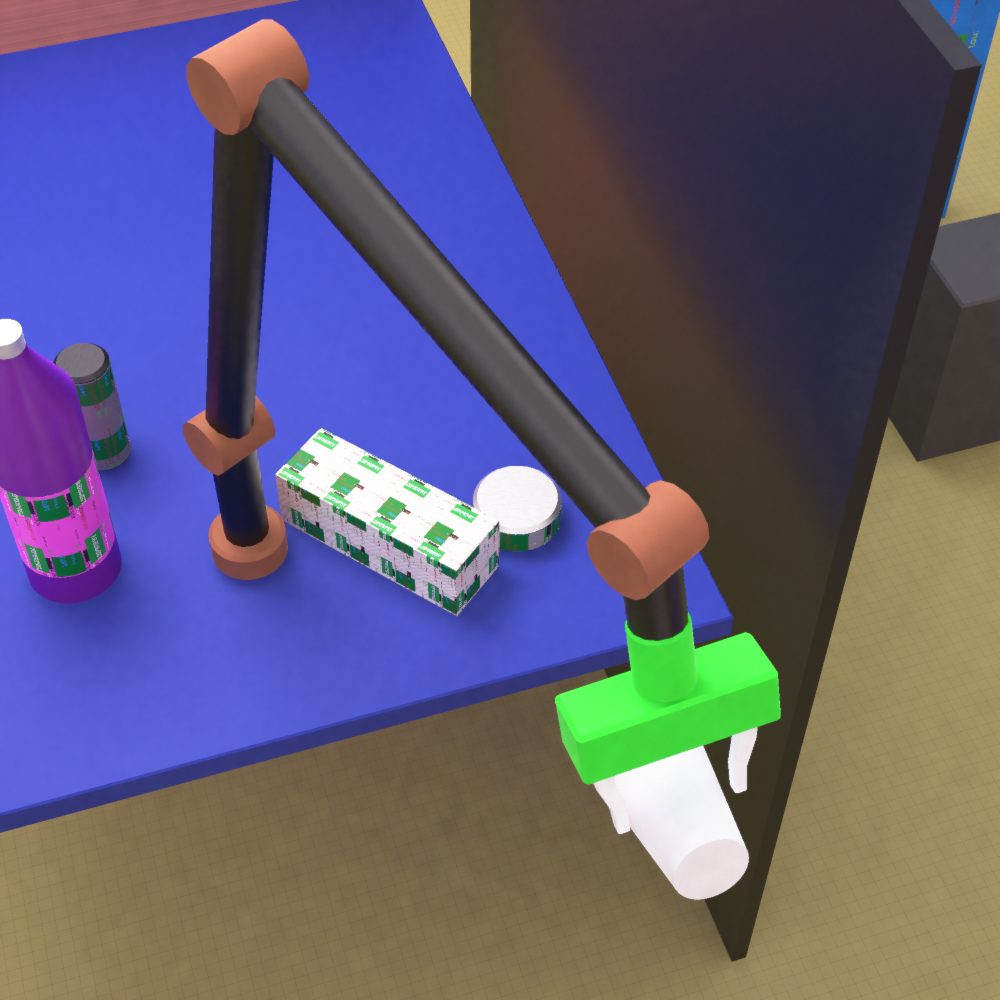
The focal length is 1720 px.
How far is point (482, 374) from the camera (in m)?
1.110
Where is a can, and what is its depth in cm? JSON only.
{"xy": [98, 402], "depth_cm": 162.6}
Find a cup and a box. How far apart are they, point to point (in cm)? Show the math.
Cup: pixel (685, 823), depth ≈ 123.7 cm
Box: pixel (389, 520), depth ≈ 157.3 cm
Gap across the image ≈ 31.8 cm
Depth gap = 157.3 - 123.7 = 33.6 cm
Distance = √(gap across the image² + depth gap²) = √(31.8² + 33.6²) = 46.3 cm
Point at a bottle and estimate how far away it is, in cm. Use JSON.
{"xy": [51, 477], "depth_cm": 146.6}
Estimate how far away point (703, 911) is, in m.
2.249
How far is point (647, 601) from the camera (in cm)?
113.1
